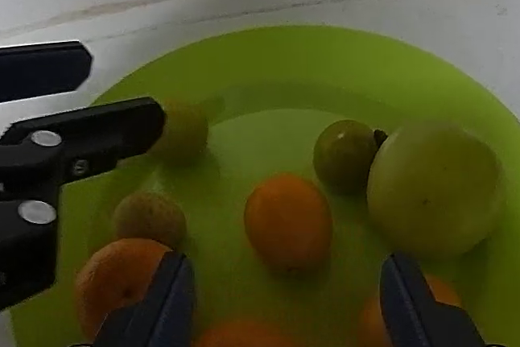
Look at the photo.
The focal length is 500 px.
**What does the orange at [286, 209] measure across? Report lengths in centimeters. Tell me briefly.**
3.1 centimeters

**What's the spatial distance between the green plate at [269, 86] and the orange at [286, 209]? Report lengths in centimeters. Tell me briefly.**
roughly 8.3 centimeters

